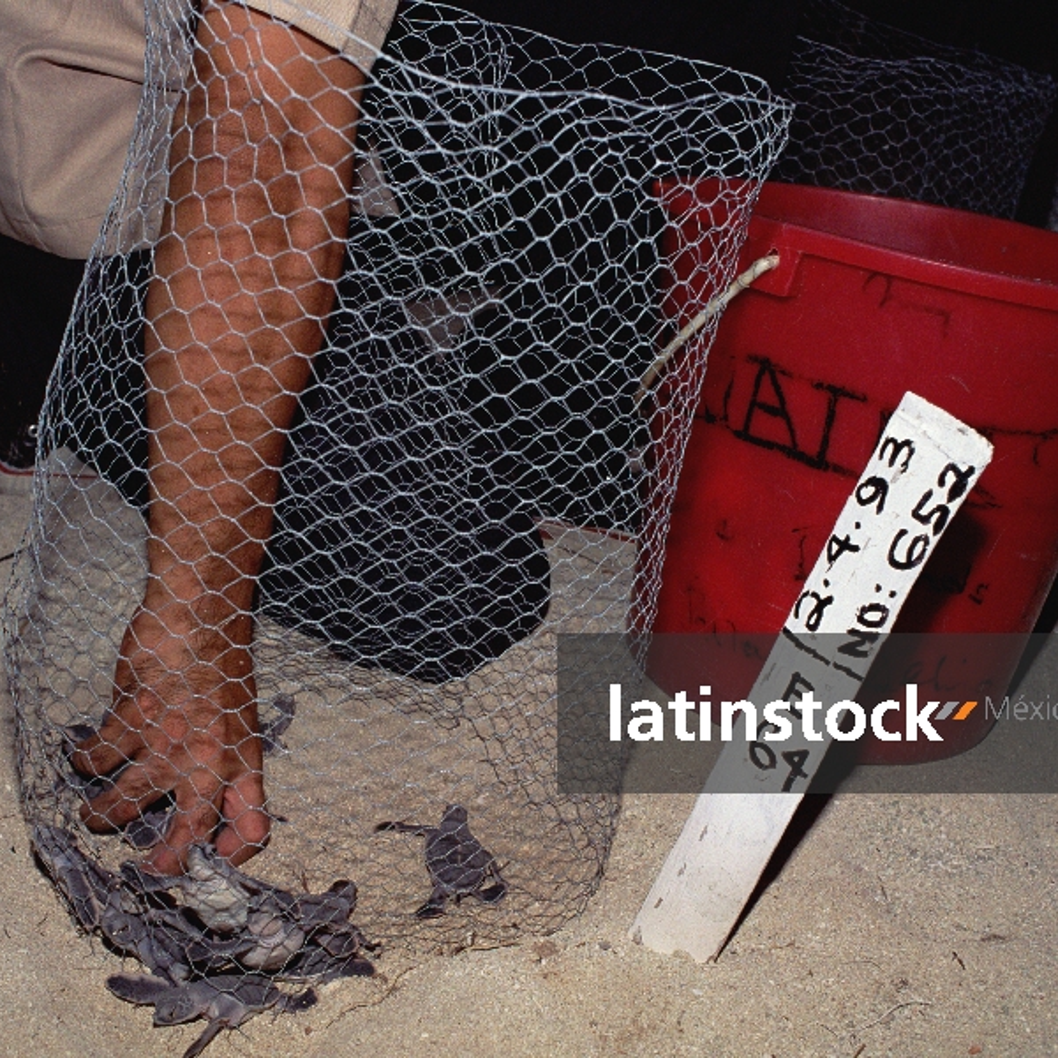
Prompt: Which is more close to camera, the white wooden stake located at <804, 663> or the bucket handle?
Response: the white wooden stake

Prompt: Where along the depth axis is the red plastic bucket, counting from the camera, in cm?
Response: 95.7 centimetres

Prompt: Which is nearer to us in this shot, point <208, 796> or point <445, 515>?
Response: point <208, 796>

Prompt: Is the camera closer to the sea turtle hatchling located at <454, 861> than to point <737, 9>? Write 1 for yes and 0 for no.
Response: 1

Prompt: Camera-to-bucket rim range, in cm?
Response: 91.3 centimetres

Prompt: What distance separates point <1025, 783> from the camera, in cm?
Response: 106.8 centimetres

